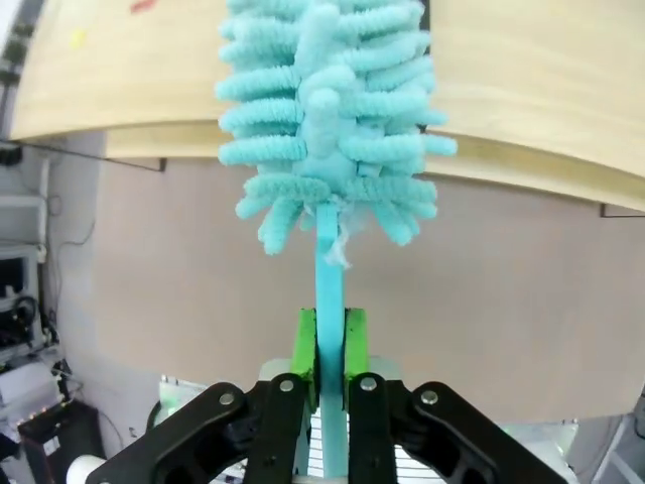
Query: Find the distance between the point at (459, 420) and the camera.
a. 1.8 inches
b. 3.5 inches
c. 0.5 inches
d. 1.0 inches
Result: b.
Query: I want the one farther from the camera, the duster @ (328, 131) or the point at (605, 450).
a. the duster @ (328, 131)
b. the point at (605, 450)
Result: b.
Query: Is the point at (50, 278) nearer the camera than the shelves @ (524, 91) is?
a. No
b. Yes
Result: a.
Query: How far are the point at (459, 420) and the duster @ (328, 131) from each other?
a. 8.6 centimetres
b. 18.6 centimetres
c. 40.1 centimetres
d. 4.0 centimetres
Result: a.
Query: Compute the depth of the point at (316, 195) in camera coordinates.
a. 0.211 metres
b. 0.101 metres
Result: b.
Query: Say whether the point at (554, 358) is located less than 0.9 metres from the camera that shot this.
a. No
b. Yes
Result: b.
